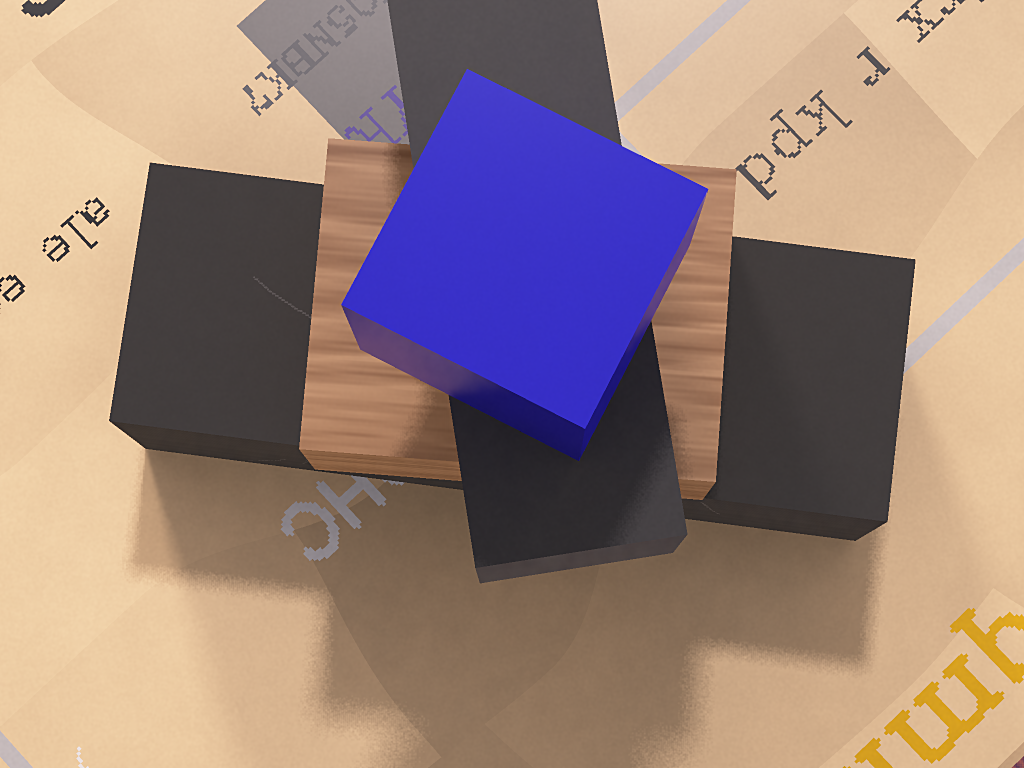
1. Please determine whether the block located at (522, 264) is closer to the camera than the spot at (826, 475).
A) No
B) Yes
B)
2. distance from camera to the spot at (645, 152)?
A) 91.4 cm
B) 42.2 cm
B)
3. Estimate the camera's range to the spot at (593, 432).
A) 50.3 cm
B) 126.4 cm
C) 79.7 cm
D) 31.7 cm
D)
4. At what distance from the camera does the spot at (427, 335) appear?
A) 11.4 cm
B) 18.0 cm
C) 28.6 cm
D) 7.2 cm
C)
